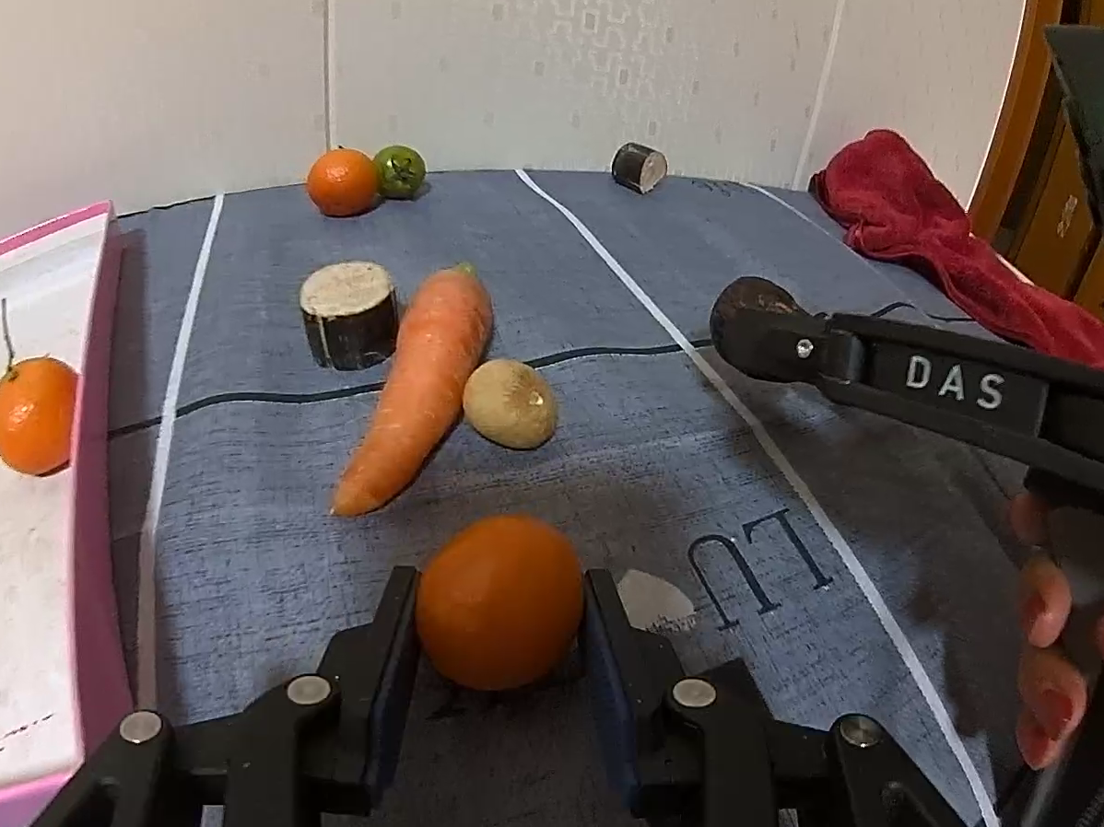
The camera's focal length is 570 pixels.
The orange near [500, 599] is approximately 3.2 centimetres in width.
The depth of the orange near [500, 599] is 9.9 centimetres.
